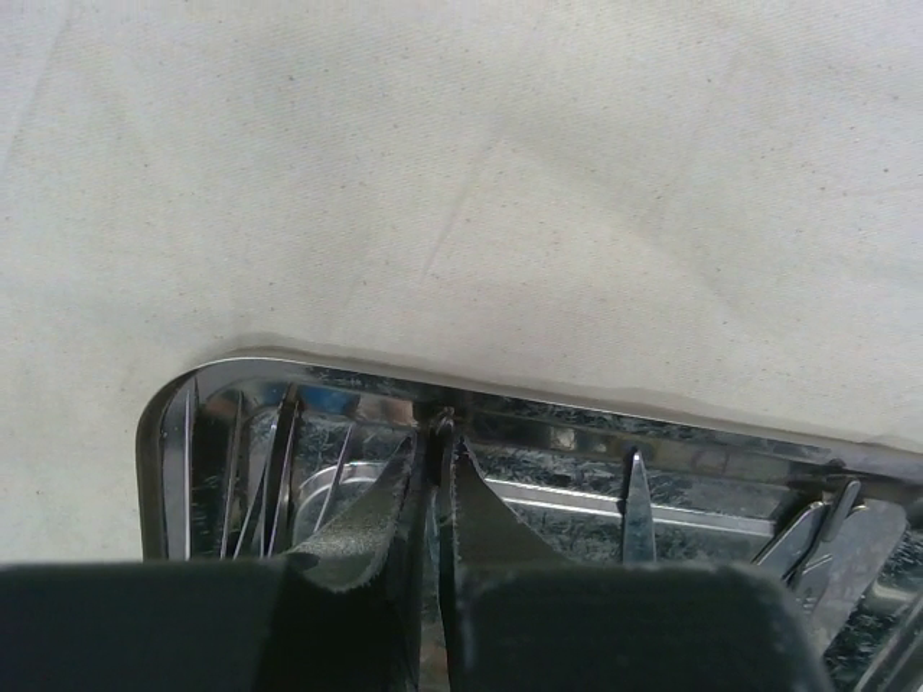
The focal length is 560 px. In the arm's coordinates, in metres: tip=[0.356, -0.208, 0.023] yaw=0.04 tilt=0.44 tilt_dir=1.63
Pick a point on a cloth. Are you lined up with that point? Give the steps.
Cloth: at (626, 205)
Where the gripper would land: (440, 435)
Error right in the image ≈ 0.042 m
Error up in the image ≈ 0.061 m
Image right, in the arm's axes = (cos(yaw), sin(yaw)) = (cos(0.04), sin(0.04)) = (0.999, 0.040)
Image up, in the arm's axes = (-sin(yaw), cos(yaw)) = (-0.040, 0.999)
Move = error right · image right + error up · image up = 0.042 · (0.999, 0.040) + 0.061 · (-0.040, 0.999) = (0.040, 0.063) m
Target = tip + move = (0.356, -0.208) + (0.040, 0.063) = (0.396, -0.145) m
Length of the move = √(0.040² + 0.063²) = 0.075 m
Lined up (within 0.02 m)? 0.075 ≥ 0.02, so no
